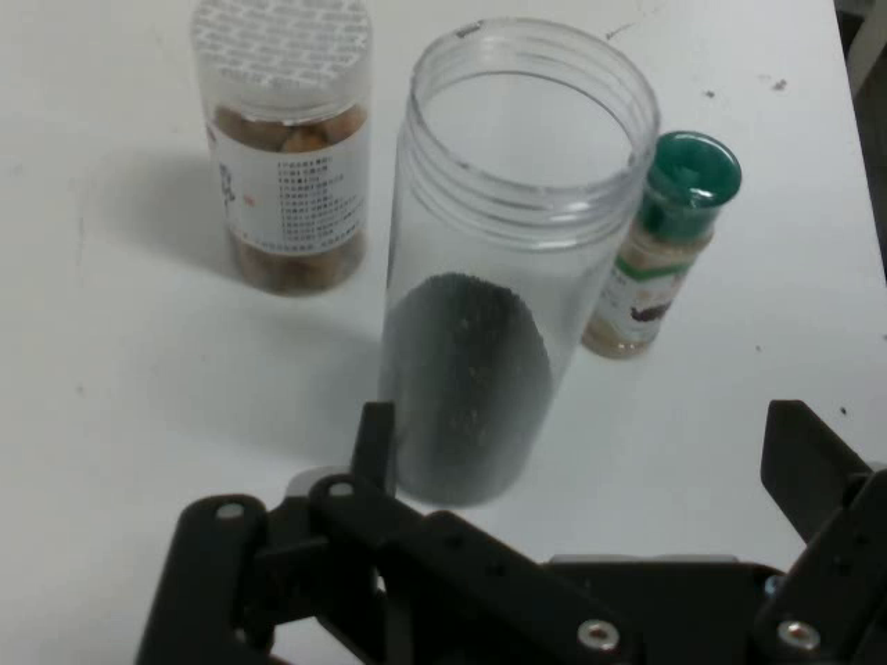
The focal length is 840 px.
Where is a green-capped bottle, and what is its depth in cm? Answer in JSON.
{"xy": [695, 176], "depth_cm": 30.5}
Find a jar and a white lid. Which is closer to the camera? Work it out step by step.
Jar: pixel (531, 125), depth: about 21.5 cm
White lid: pixel (279, 58), depth: about 29.2 cm
Depths: 21.5 < 29.2
Answer: jar
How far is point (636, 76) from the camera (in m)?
0.22
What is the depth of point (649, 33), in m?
0.51
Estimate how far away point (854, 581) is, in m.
0.10
